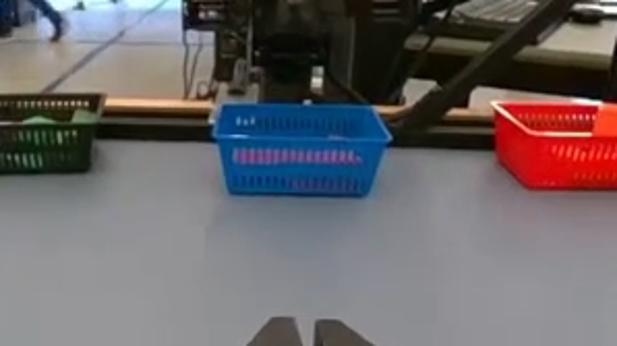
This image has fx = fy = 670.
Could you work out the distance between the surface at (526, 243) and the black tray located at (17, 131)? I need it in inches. 18 inches
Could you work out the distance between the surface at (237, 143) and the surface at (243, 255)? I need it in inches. 5 inches
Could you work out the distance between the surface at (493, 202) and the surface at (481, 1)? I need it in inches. 26 inches
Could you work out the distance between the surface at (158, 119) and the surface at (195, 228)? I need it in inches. 10 inches
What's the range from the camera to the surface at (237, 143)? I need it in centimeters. 57 centimeters
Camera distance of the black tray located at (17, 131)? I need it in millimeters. 596 millimeters
